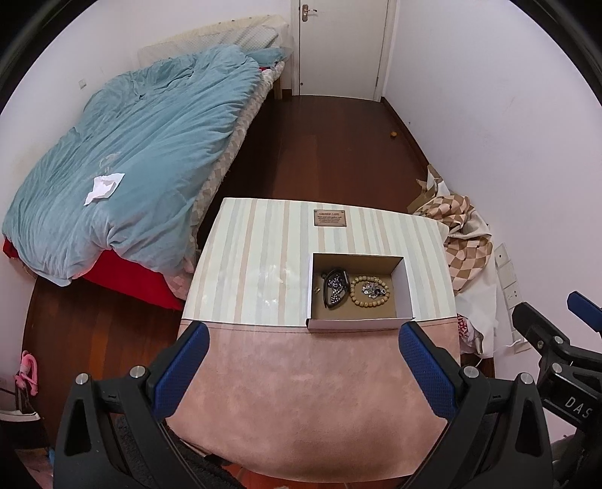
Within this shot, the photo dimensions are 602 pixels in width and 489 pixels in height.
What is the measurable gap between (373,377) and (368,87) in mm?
2474

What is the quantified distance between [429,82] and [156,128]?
1.57 meters

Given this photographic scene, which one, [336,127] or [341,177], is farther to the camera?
[336,127]

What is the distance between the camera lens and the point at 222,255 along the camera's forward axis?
47.6cm

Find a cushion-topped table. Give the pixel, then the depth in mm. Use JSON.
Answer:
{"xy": [263, 241], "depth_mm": 496}

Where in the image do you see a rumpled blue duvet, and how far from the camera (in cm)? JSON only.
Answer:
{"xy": [131, 158], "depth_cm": 42.4}

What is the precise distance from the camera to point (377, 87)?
180.3 centimetres

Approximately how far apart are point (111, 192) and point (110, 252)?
0.548 feet

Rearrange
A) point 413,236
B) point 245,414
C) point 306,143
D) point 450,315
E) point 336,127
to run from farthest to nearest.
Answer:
point 336,127 → point 306,143 → point 413,236 → point 450,315 → point 245,414

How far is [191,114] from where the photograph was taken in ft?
1.95

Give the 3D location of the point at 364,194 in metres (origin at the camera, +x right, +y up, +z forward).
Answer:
(0.337, 0.334, 1.201)

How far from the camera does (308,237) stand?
50.3cm

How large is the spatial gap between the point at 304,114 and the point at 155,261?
70.32 inches

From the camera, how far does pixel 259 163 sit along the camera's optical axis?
52.17 inches

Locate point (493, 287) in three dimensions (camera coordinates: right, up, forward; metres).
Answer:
(0.775, -0.131, 0.697)

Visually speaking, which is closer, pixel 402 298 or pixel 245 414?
pixel 245 414

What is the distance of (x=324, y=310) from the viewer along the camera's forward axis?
41.7 cm

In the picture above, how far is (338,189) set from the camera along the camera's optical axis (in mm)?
1212

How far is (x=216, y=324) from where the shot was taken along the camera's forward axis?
39.9cm

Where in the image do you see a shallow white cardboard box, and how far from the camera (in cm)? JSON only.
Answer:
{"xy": [359, 324], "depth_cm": 35.7}

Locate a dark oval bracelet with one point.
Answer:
[335,288]
